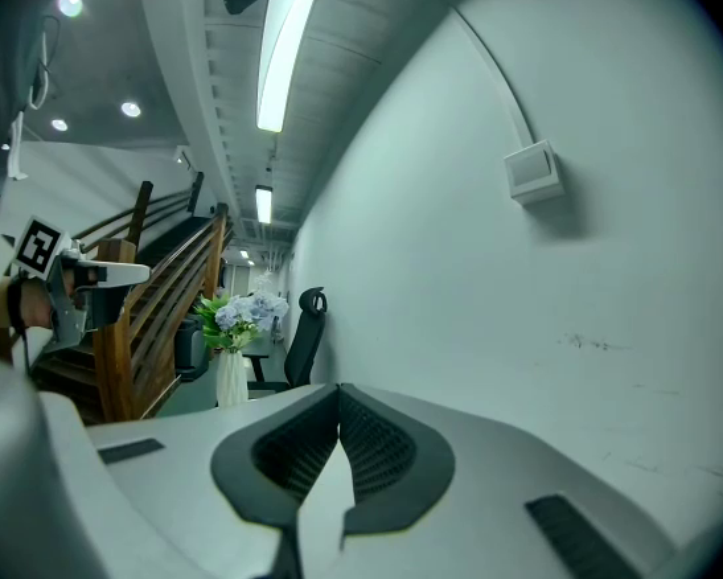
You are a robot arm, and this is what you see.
How long would a straight line from the spot at pixel 442,181 to the wooden stair rail at 161,312 be (millimeters)? Roughly is fine. Don't guess: give 'unknown' if it isn't shown.
=> Approximately 2053 millimetres.
Which is closer to the camera if you compare the spot at pixel 180,354 and the spot at pixel 422,144?
=> That would be the spot at pixel 422,144.
